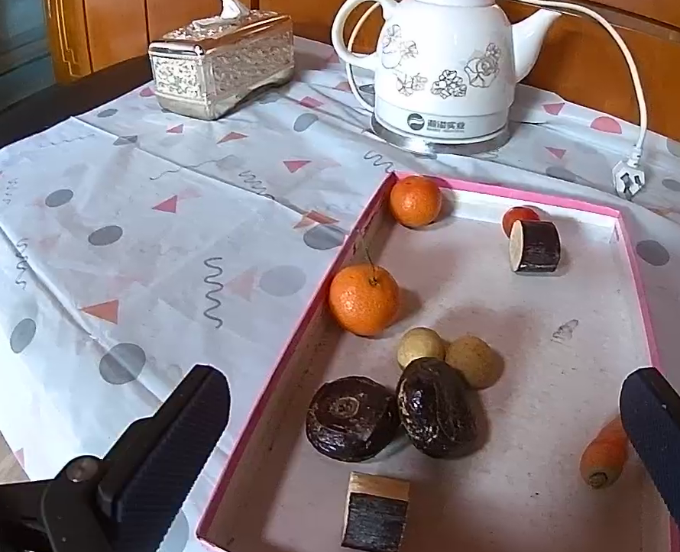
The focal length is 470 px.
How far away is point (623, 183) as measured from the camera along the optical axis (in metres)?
0.385

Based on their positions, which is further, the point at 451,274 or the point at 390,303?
the point at 451,274

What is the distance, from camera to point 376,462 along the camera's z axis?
208mm

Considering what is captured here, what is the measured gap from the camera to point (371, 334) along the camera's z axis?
261mm

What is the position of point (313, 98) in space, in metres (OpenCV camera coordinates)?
(-0.037, -0.217, 0.553)

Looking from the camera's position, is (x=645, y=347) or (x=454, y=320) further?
(x=454, y=320)

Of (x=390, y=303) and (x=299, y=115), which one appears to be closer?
(x=390, y=303)

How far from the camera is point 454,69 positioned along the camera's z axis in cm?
38.7

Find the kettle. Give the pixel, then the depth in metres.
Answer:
[443, 56], 0.384 metres

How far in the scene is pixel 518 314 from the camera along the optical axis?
275mm

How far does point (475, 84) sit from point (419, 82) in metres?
0.053

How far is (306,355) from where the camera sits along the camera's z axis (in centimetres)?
24.6

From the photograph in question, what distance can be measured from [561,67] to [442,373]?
0.456 meters

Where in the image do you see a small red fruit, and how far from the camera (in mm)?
[517, 215], 318 mm

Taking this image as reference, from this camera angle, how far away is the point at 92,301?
293mm

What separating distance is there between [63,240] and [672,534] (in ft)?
1.456

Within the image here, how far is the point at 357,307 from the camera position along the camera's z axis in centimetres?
25.0

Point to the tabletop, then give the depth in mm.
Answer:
(69, 231), 356 mm

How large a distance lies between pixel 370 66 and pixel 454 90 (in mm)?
104

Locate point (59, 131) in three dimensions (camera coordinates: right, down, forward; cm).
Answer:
(-38.2, -17.6, 52.4)
